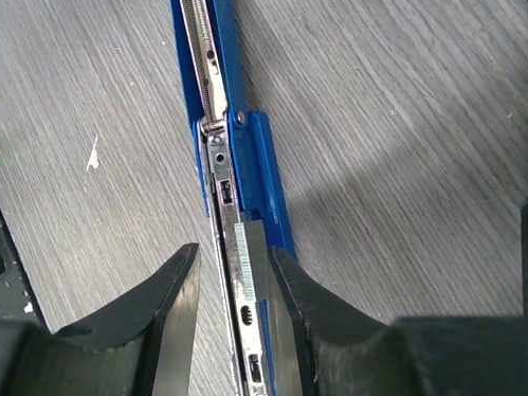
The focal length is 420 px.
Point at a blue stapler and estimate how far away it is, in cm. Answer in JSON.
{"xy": [244, 199], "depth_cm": 18.0}
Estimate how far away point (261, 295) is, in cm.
18.1
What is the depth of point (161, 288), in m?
0.100
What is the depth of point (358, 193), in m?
0.184
